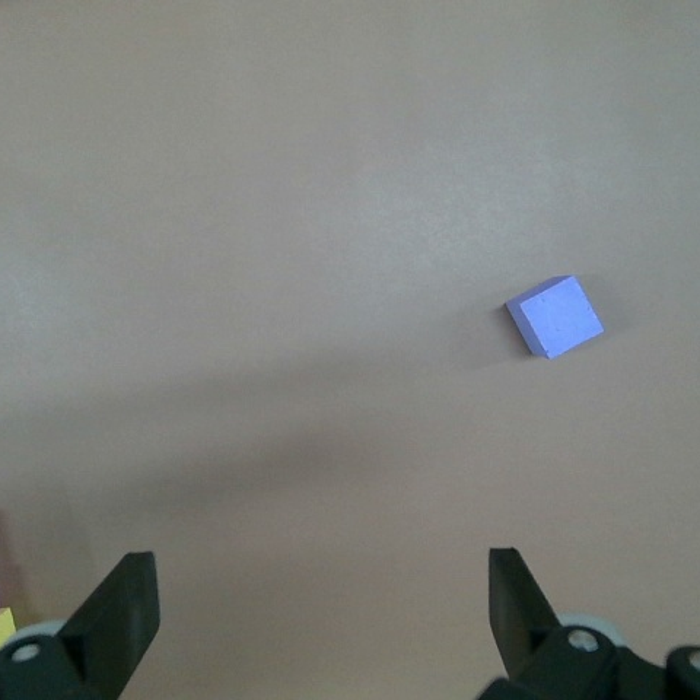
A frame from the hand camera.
left or right to line up w/ the purple block? Answer in JSON.
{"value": "right"}
Looking down the gripper's axis, how far ahead of the tips is the purple block? Report lengths in m. Answer in JSON.
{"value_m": 0.375}
What vertical offset, in the gripper frame, lies between the purple block and the gripper's approach axis? Report lengths in m. Answer in JSON. Use signs: + is down.
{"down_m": -0.050}
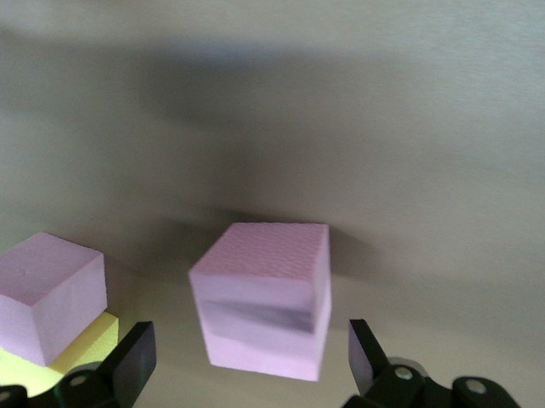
What vertical offset, in the gripper frame, lies between the pink block and the gripper's approach axis? Report lengths in m. Answer in JSON. Positive means down.
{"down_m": -0.019}
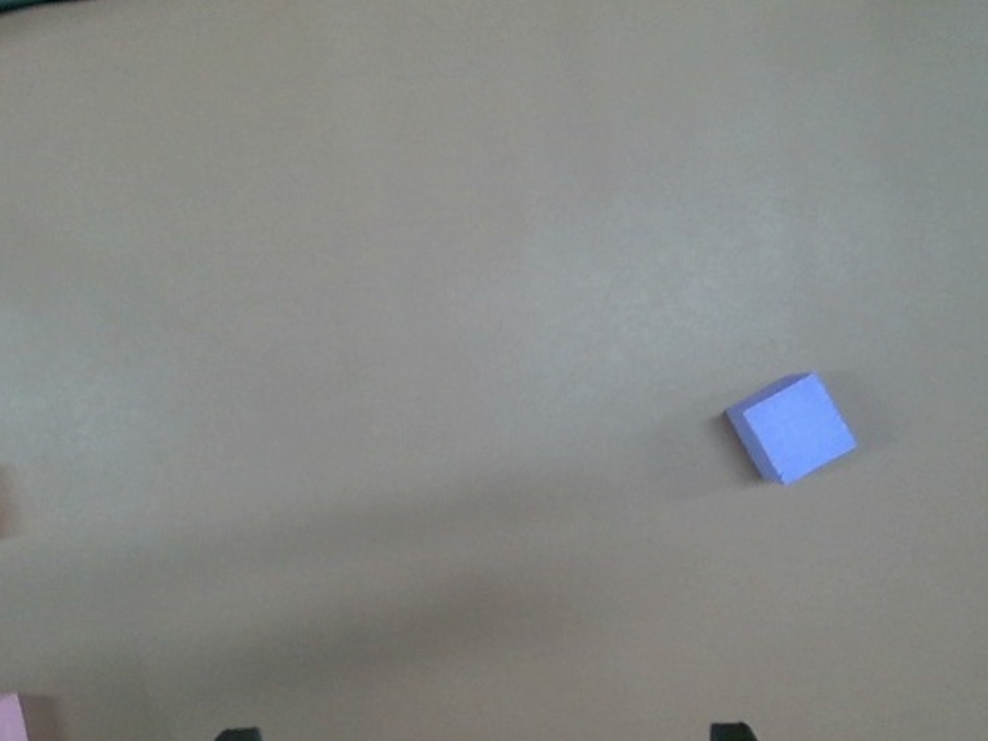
What vertical offset, in the gripper frame, lies between the purple block and the gripper's approach axis? Report lengths in m. Answer in JSON. Use signs: + is down.
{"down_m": -0.039}
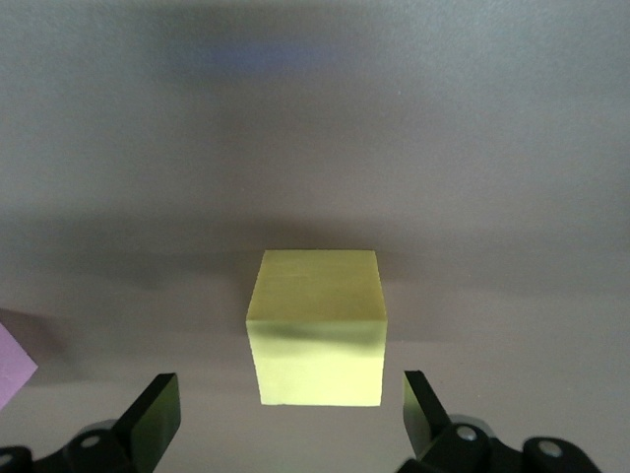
What vertical offset, in the gripper frame, lies between the yellow block and the gripper's approach axis? Report lengths in m. Answer in JSON. Count down as positive.
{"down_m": -0.020}
